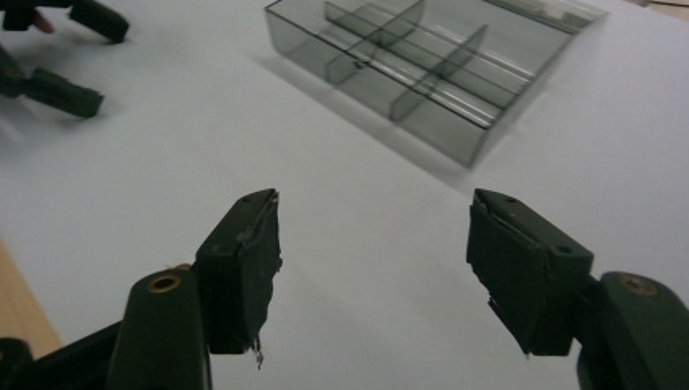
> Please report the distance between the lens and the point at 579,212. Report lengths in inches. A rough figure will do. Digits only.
8
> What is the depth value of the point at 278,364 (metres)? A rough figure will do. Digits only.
0.17
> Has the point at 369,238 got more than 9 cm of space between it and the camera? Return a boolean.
true
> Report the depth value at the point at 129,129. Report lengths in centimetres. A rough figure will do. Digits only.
26
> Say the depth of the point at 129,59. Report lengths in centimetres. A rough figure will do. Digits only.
30
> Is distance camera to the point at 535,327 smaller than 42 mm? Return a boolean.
false
